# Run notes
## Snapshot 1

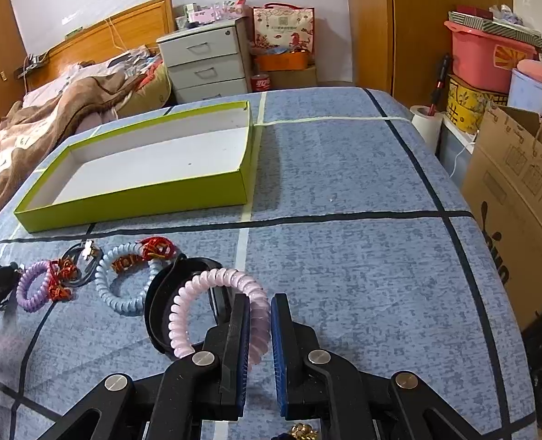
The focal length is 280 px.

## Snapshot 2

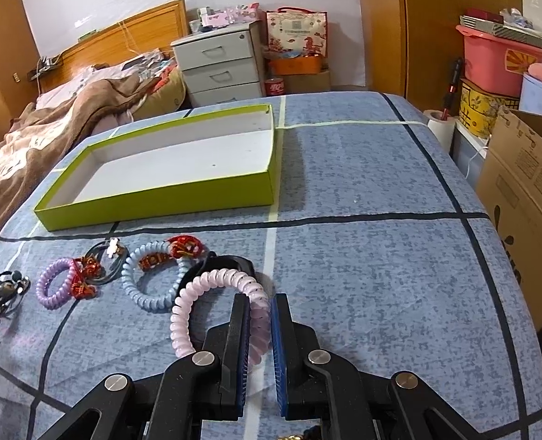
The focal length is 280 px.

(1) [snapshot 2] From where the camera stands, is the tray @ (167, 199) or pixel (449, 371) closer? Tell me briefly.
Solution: Going with pixel (449, 371).
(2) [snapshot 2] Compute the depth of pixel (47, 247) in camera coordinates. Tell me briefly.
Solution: Looks like 9.4 inches.
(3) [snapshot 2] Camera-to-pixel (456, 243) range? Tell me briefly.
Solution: Around 6.8 inches.
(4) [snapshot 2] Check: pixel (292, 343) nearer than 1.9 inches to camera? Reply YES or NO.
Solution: NO
